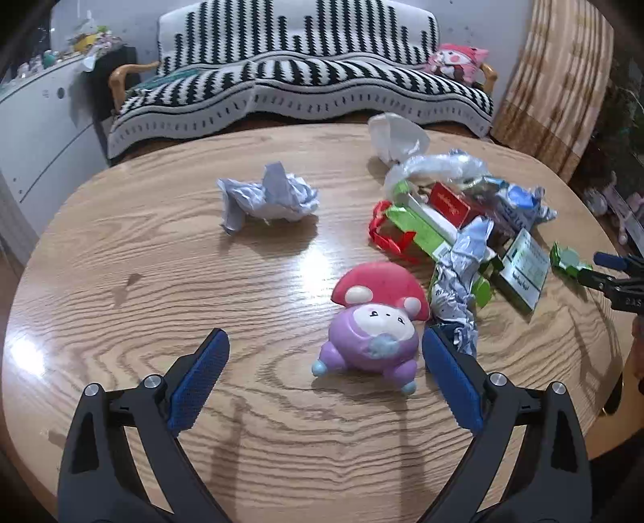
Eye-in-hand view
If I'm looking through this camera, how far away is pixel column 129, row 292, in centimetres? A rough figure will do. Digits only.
17
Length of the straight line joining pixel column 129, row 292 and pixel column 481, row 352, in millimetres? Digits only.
298
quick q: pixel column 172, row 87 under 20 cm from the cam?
No
